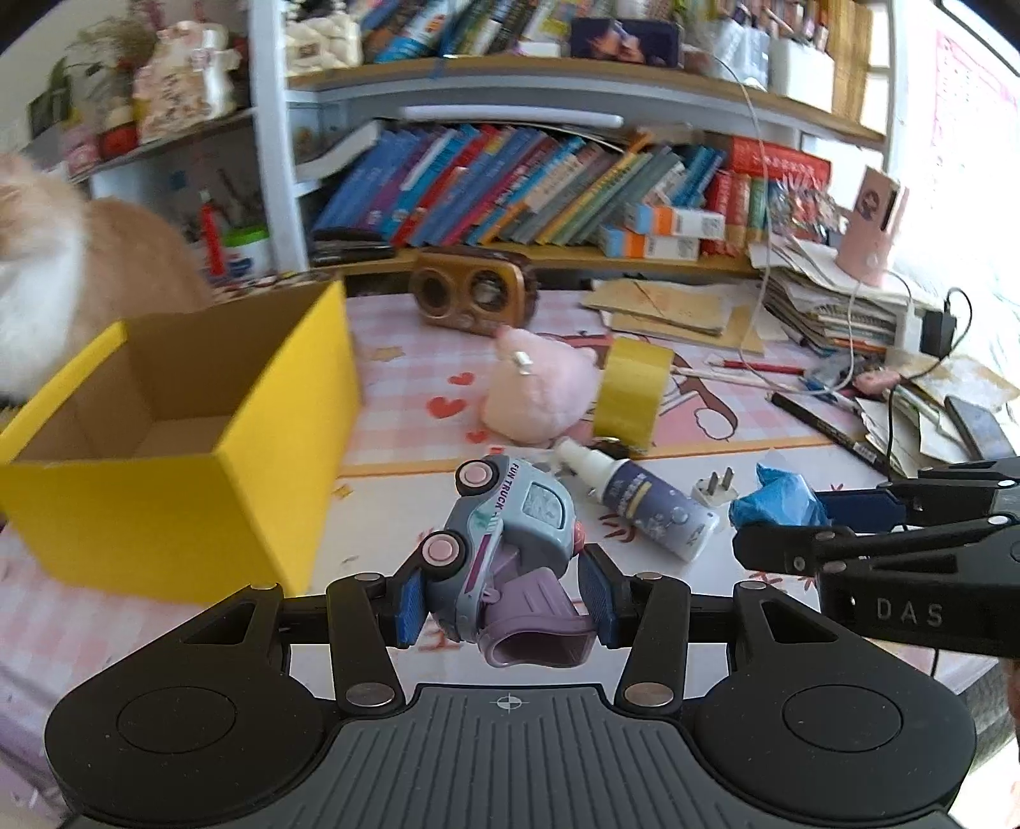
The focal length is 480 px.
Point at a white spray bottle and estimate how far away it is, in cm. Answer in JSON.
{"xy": [637, 498], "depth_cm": 27.6}
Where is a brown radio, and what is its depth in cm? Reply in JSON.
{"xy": [472, 290], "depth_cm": 48.1}
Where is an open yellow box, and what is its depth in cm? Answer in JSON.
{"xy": [191, 485], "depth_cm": 17.4}
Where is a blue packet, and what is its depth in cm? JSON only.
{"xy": [778, 500], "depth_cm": 16.9}
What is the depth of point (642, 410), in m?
0.306
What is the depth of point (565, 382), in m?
0.327
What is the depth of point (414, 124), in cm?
56.8
